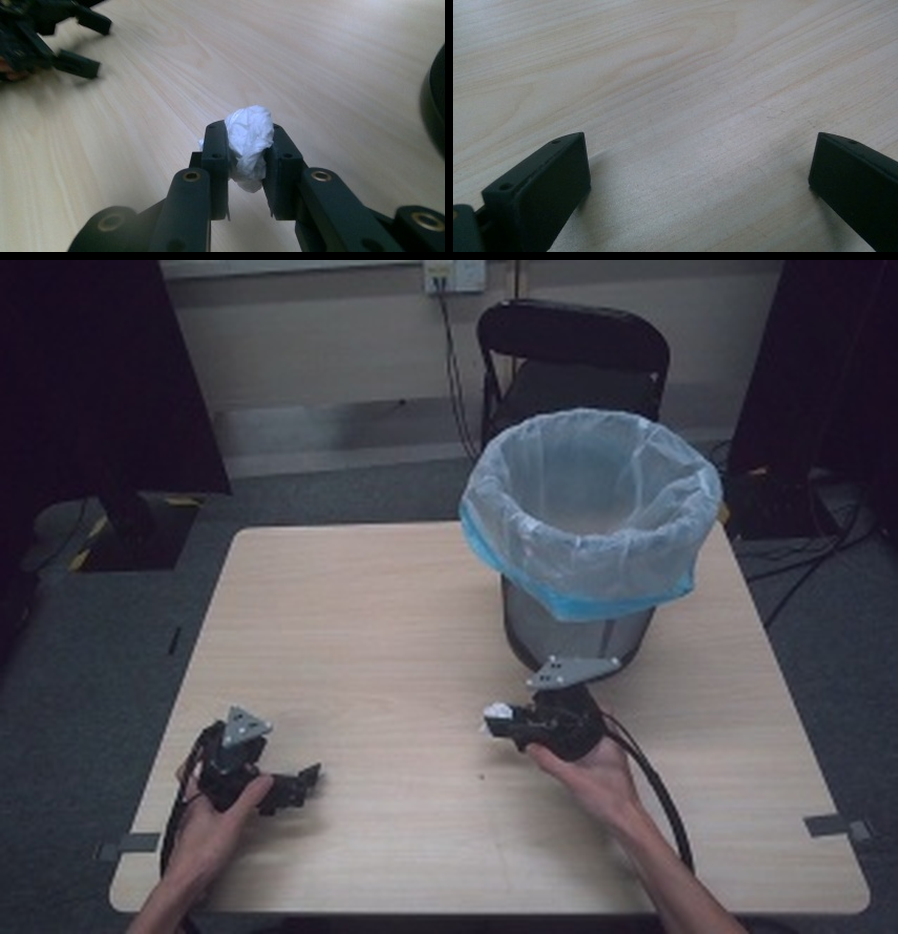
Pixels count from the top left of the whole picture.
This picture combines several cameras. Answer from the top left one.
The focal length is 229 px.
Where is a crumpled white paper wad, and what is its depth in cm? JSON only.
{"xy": [249, 142], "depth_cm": 9.1}
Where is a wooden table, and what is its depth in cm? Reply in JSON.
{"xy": [324, 63], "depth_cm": 21.1}
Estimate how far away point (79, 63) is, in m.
0.240
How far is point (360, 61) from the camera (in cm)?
20.5
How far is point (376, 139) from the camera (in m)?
0.158
